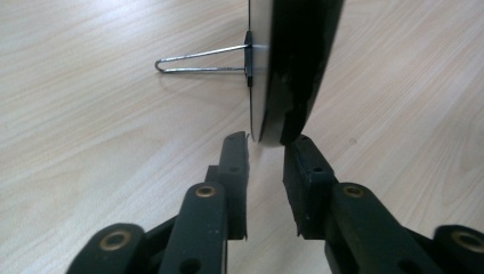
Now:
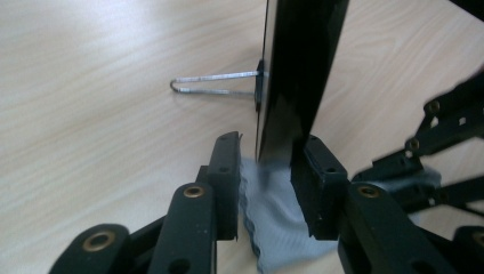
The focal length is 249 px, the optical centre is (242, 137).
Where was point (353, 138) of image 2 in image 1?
[340, 91]
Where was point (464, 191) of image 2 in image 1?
moved
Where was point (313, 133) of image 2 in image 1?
hidden
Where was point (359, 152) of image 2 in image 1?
[344, 103]
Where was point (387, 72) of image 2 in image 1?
[379, 29]
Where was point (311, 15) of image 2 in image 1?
on the gripper
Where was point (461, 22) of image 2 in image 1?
out of view
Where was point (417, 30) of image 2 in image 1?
out of view
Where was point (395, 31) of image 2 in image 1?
out of view
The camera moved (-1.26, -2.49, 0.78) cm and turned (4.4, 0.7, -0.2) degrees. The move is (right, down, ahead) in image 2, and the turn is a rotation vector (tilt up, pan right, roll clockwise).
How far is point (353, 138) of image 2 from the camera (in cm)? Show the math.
Same point in image 1: (340, 91)
Lens distortion: small
Corrected for the turn = (340, 91) rotated by (-4.4, -0.7, 0.2) degrees = (336, 111)
Disparity in y = 111 − 138 = -27 px
Pixels from centre = 111 − 137 = -26 px
Depth = (focal length × move down − pixels from centre × move ahead) / disparity = (249 × (-2.49) − (-26) × 0.78) / (-27) = (-620.01 − (-20.28)) / (-27) = -599.73 / (-27) = 22.2 cm
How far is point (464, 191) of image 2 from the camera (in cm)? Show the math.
Same point in image 1: it moved, so can't triangulate
Depth ≈ 12.2 cm
